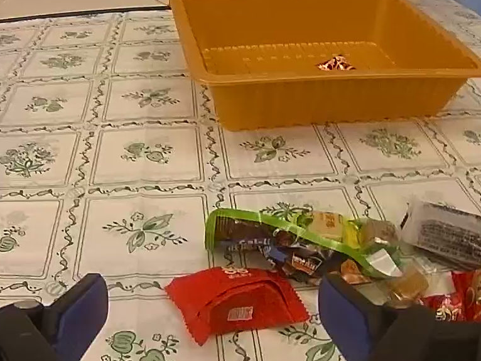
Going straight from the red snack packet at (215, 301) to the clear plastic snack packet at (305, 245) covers 6 cm.
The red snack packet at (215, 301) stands 3 cm high.
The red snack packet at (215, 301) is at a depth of 23 cm.
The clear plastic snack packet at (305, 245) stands 4 cm high.
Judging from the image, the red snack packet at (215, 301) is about 6 cm long.
